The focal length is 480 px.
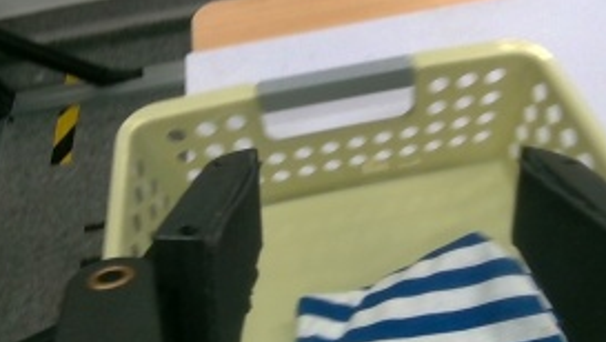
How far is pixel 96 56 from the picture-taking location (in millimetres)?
1361

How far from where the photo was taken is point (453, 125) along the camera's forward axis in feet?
0.877

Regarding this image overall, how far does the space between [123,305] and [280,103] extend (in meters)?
0.185

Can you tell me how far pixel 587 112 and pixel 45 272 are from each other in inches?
40.88

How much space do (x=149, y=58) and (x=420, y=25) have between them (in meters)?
1.099

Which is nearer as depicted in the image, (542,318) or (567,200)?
(567,200)

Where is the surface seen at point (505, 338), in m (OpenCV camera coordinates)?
(0.089, 0.073, 0.206)

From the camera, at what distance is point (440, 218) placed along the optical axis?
0.273 m

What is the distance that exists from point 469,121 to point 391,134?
0.147 ft

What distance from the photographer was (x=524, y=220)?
0.095 meters

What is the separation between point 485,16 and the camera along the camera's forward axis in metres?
0.370

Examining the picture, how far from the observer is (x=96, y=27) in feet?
4.592

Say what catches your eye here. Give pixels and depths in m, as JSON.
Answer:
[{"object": "striped cloth", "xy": [442, 340], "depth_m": 0.213}]

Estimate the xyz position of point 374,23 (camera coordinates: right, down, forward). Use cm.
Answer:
(5.8, -11.9, 38.1)

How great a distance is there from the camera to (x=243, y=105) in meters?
0.238

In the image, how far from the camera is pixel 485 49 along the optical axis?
0.235 m

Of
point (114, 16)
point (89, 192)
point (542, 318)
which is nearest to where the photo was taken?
point (542, 318)

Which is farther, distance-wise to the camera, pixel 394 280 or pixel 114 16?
pixel 114 16
